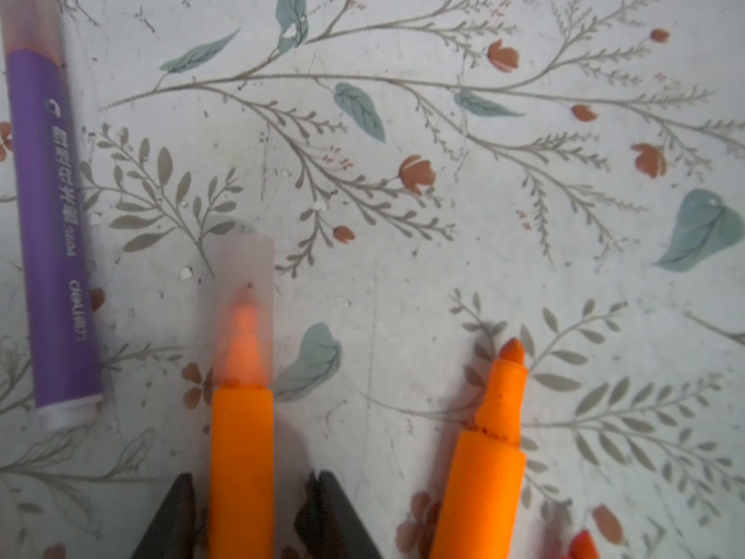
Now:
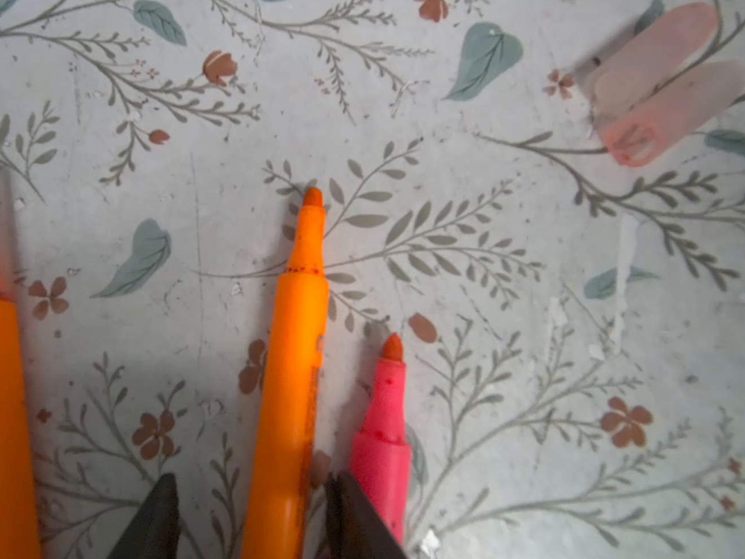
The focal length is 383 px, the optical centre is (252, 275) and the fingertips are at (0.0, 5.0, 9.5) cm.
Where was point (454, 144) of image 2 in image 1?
[661, 318]
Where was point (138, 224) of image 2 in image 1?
[309, 325]
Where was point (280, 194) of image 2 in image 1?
[466, 329]
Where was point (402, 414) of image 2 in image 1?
out of view
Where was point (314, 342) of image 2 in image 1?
[507, 527]
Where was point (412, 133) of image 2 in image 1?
[616, 295]
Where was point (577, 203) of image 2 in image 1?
out of view
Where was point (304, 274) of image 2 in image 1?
[504, 445]
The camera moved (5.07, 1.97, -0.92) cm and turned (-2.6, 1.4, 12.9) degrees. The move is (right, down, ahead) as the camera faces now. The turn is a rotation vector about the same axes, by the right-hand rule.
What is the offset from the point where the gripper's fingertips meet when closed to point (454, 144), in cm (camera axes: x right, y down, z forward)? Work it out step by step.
Match in image 1: (661, 318)
Lens distortion: small
Without the rotation = (661, 318) rotated by (2.6, -1.4, -12.9) degrees = (639, 211)
Parallax in x = 639 − 454 = 185 px
Pixels from centre = 639 − 252 = 387 px
Depth = (focal length × move right − pixels from centre × move ahead) / parallax = (383 × 5.07 − 387 × (-0.92)) / 185 = (1941.81 − (-356.04)) / 185 = 2297.85 / 185 = 12.4 cm
Right of the camera ≈ 6.5 cm
Down from the camera ≈ -4.0 cm
Offset = (right, down, depth) − fingertips = (6.5, -4.0, 12.4) − (0.0, 5.0, 9.5) = (6.5, -9.0, 2.9) cm
Is that point where the fingertips would close? no
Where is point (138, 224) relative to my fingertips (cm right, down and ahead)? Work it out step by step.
Match in image 1: (309, 325)
Lens distortion: small
Without the rotation = (309, 325) rotated by (2.6, -1.4, -12.9) degrees = (307, 295)
Parallax in x = 307 − 138 = 169 px
Pixels from centre = 307 − 252 = 55 px
Depth = (focal length × move right − pixels from centre × move ahead) / parallax = (383 × 5.07 − 55 × (-0.92)) / 169 = (1941.81 − (-50.6)) / 169 = 1992.41 / 169 = 11.8 cm
Right of the camera = (x − centre x) × depth / focal length = (138 − 252) × 11.8 / 383 = -3.5 cm
Down from the camera = (y − centre y) × depth / focal length = (224 − 275) × 11.8 / 383 = -1.6 cm
Offset = (right, down, depth) − fingertips = (-3.5, -1.6, 11.8) − (0.0, 5.0, 9.5) = (-3.5, -6.6, 2.3) cm
Is that point where the fingertips would close? no
